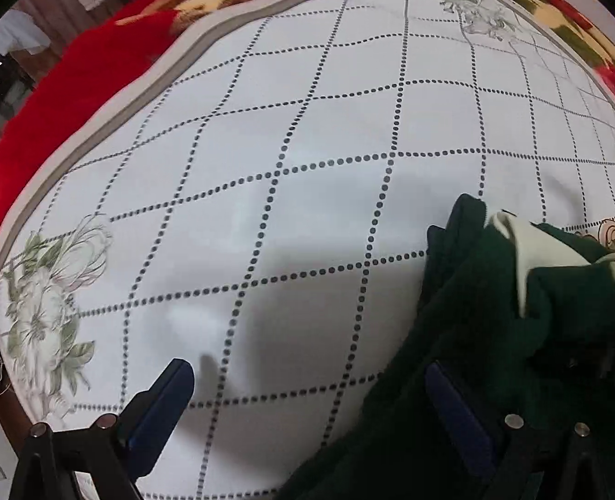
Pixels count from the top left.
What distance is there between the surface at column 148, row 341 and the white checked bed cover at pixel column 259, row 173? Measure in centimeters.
10.7 centimeters
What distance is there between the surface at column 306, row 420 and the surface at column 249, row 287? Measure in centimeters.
6.9 centimeters
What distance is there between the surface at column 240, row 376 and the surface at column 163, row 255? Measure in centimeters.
7.5 centimeters
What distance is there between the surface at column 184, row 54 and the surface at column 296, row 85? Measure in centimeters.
11.0 centimeters
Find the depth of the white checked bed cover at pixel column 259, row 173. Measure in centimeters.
14.6 centimeters
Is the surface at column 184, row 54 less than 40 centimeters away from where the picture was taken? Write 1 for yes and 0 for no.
1
